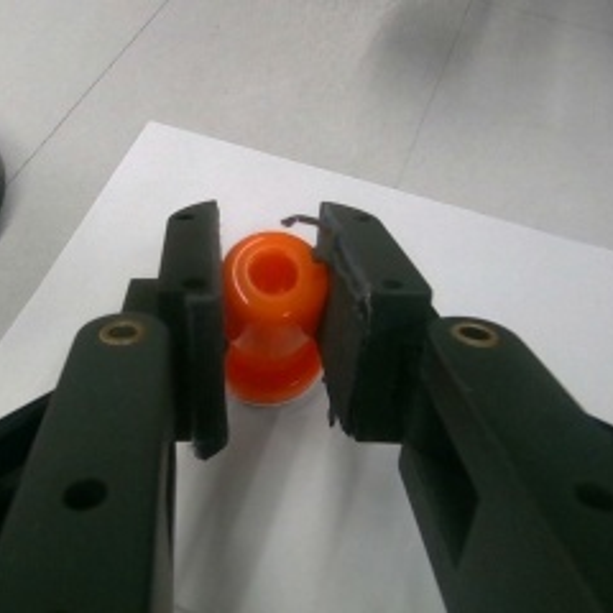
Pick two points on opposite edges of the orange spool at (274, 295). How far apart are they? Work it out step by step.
Physical span ≈ 3.2 cm
Endpoints: (274, 233), (274, 404)
Span in pixels = 404 - 233 = 171 px
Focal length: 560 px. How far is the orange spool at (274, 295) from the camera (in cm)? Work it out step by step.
Depth = focal length × physical span / span in pixels = 560 × 3.2 / 171 = 10.5 cm
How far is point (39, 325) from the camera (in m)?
0.121
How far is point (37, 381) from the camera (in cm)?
11.5
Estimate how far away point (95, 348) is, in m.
0.068
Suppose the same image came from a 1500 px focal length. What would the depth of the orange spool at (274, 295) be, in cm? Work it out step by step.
Depth = focal length × physical span / span in pixels = 1500 × 3.2 / 171 = 28.1 cm
